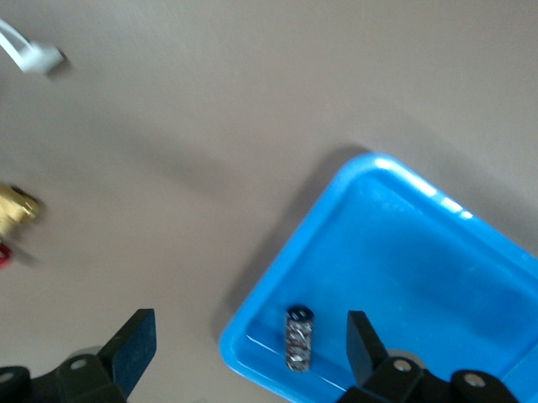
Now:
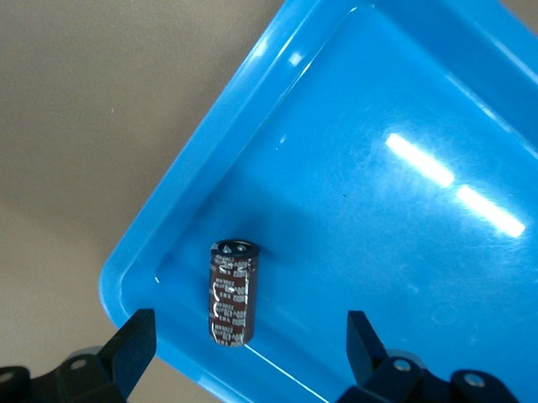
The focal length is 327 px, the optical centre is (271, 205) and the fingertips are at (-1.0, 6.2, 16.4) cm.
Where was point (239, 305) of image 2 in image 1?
[304, 347]
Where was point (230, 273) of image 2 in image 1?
[298, 329]
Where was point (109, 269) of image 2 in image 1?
[225, 336]
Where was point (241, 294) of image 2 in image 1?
[305, 340]
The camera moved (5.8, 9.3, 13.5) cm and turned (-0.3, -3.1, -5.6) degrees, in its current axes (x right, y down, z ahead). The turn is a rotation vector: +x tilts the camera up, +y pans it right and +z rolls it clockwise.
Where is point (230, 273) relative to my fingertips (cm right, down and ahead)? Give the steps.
Same point in image 1: (298, 329)
Lens distortion: small
With the camera's turn undone = (298, 329) rotated by (0.3, 3.1, 5.6) degrees = (304, 331)
Parallax in x = 304 − 230 = 74 px
Pixels from centre = 304 − 271 = 33 px
Depth = (focal length × move right − pixels from centre × move ahead) ÷ parallax = (327 × 5.8 − 33 × 13.5) ÷ 74 = (1896.6 − 445.5) ÷ 74 = 1451.1 ÷ 74 = 19.6 cm
Right of the camera = (x − centre x) × depth ÷ focal length = (230 − 271) × 19.6 ÷ 327 = -2.5 cm
Down from the camera = (y − centre y) × depth ÷ focal length = (273 − 205) × 19.6 ÷ 327 = 4.1 cm
From the fingertips = (right, down, depth) − fingertips = (-2.5, 4.1, 19.6) − (-1.0, 6.2, 16.4) = (-1.5, -2.1, 3.2) cm
Is that point where the fingertips would close? no
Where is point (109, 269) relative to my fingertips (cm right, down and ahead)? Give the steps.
Same point in image 1: (225, 336)
Lens distortion: small
With the camera's turn undone = (225, 336) rotated by (0.3, 3.1, 5.6) degrees = (231, 329)
Parallax in x = 231 − 109 = 122 px
Pixels from centre = 231 − 271 = -40 px
Depth = (focal length × move right − pixels from centre × move ahead) ÷ parallax = (327 × 5.8 − (-40) × 13.5) ÷ 122 = (1896.6 − (-540)) ÷ 122 = 2436.6 ÷ 122 = 20.0 cm
Right of the camera = (x − centre x) × depth ÷ focal length = (109 − 271) × 20.0 ÷ 327 = -9.9 cm
Down from the camera = (y − centre y) × depth ÷ focal length = (269 − 205) × 20.0 ÷ 327 = 3.9 cm
From the fingertips = (right, down, depth) − fingertips = (-9.9, 3.9, 20.0) − (-1.0, 6.2, 16.4) = (-8.9, -2.3, 3.6) cm
Is that point where the fingertips would close? no
